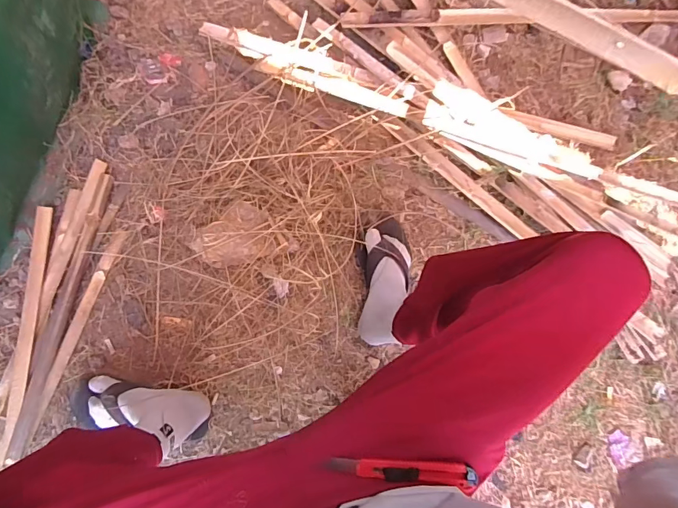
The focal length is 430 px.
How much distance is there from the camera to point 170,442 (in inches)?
25.89

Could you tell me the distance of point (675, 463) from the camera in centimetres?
38.1

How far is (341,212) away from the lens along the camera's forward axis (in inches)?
34.10

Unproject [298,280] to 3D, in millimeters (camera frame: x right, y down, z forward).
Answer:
(-85, 54, 852)

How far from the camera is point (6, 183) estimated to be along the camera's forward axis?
68.0cm

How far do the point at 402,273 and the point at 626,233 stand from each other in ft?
1.563

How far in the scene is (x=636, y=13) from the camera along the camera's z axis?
3.589ft

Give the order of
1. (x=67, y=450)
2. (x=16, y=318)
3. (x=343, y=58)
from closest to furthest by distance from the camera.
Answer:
(x=67, y=450), (x=16, y=318), (x=343, y=58)

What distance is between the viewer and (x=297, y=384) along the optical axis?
0.835m

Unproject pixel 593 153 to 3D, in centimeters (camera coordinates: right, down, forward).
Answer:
(55.1, -21.7, 102.4)

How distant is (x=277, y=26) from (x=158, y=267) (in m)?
0.592

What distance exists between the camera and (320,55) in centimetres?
92.5

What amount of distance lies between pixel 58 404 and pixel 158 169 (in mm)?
503

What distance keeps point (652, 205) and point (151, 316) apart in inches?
42.10

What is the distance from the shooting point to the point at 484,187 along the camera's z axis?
930mm

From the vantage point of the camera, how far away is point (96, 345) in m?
0.785

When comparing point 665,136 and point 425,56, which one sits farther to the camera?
point 665,136

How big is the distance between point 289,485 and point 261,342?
0.395 m

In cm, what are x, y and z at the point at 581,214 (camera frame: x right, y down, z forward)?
(48.1, -7.5, 92.5)

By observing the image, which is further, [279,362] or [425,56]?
[425,56]

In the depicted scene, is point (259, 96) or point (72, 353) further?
point (259, 96)

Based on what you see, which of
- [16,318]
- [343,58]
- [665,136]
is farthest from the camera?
[665,136]

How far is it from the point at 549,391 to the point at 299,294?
0.481 m
